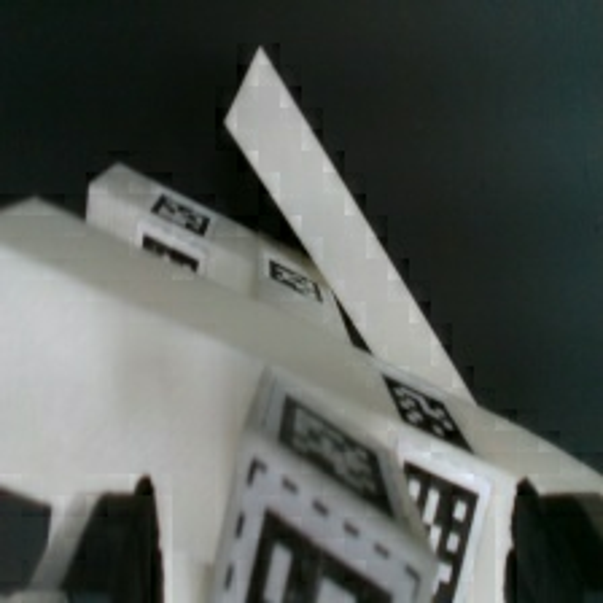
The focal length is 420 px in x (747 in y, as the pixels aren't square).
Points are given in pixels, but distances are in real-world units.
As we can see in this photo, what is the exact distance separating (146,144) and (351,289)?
0.305ft

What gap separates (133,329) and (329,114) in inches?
4.58

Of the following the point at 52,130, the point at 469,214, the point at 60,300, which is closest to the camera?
the point at 60,300

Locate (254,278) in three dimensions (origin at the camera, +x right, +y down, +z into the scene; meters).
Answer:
(-0.019, -0.004, 0.153)

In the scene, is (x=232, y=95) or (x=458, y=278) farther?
(x=458, y=278)

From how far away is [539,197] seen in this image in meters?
0.199

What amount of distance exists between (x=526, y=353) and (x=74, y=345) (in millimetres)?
198

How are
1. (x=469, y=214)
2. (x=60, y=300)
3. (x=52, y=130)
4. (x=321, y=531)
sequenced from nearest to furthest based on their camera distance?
(x=321, y=531)
(x=60, y=300)
(x=52, y=130)
(x=469, y=214)

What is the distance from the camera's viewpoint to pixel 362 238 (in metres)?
0.161

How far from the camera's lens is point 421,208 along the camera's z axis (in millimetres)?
195

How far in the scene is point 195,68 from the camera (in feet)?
0.583

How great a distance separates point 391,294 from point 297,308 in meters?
0.043

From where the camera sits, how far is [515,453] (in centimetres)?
11.6

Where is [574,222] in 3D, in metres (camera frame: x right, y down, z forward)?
(0.128, -0.020, 0.202)

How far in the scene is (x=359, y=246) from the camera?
161mm

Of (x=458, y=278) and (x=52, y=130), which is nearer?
(x=52, y=130)

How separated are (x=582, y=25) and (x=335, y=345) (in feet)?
0.513

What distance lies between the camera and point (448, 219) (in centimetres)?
19.6

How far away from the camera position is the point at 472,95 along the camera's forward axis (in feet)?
0.624

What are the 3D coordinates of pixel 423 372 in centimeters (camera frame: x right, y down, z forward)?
(4.8, 1.7, 17.2)

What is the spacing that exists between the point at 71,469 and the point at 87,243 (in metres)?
0.030

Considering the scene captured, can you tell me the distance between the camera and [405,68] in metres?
0.186
